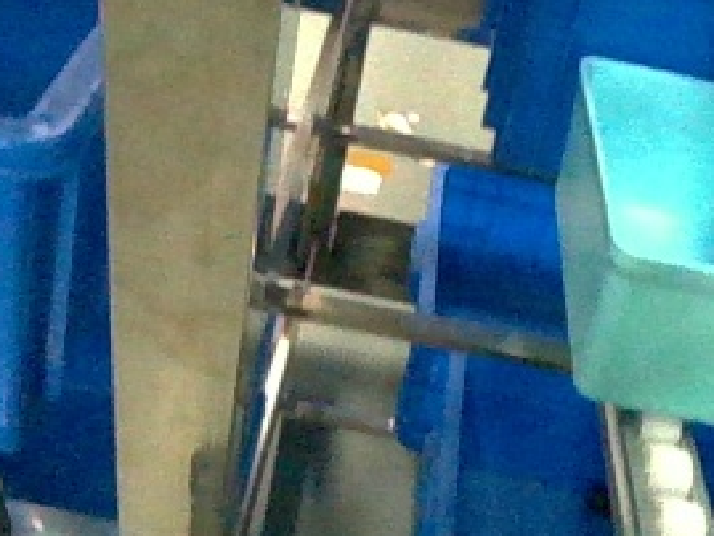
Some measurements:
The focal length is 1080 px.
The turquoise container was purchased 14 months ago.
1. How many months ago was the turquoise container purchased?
The turquoise container was purchased 14 months ago.
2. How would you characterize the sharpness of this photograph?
Blurry and grainy
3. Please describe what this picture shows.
The picture shows a tilted view of blue plastic bins and a translucent turquoise container around a metal frame, with a pale beige vertical panel on the left.
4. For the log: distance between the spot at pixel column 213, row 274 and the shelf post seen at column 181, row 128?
~4.5 centimetres
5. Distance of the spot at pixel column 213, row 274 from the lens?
~27.0 centimetres
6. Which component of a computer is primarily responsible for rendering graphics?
The graphics processing unit
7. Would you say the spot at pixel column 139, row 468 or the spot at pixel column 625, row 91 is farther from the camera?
The spot at pixel column 625, row 91
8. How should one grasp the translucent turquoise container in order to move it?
Grip it gently by its rim
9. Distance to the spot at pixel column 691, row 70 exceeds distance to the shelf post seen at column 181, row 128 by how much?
~46.9 centimetres
